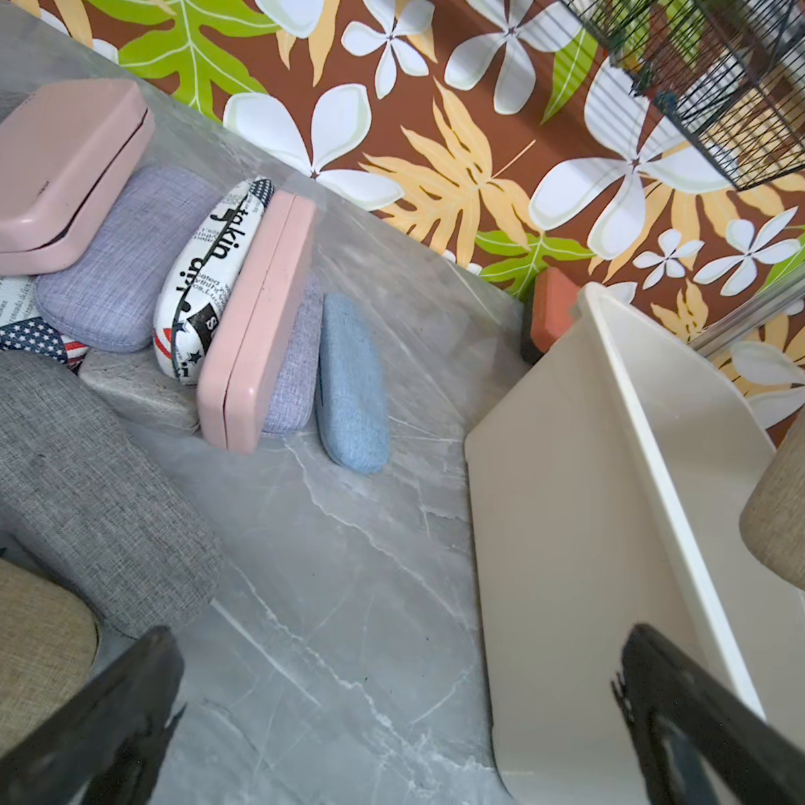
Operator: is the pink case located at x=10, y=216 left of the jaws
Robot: yes
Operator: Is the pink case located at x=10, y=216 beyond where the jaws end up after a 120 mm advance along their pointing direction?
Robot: yes
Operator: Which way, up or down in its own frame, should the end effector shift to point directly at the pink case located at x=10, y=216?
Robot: up
